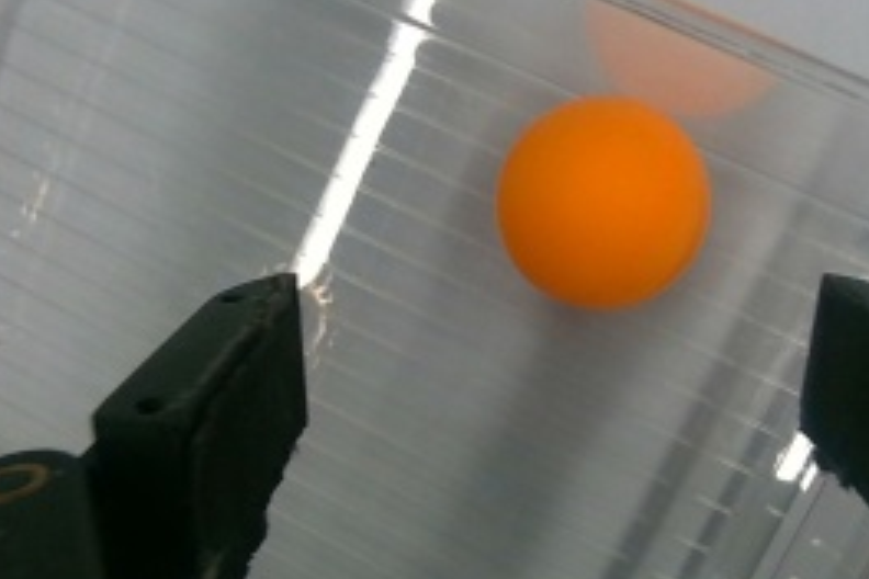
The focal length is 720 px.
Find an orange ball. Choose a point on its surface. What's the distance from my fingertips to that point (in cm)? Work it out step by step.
Where the fingertips would meet: at (554, 320), depth ~ 11.4 cm
Orange ball: at (604, 182), depth ~ 12.4 cm
Ahead = object depth - fingertip depth = 12.4 - 11.4 = 1.0 cm
Right of the fingertips ~ 1.0 cm
Down from the fingertips ~ -2.3 cm
Straight-line distance = sqrt(ahead**2 + right**2 + down**2) = sqrt(1.0**2 + 1.0**2 + (-2.3)**2) = 2.7 cm
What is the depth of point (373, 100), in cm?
17.2
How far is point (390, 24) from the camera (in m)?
0.170
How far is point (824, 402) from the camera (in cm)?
9.8
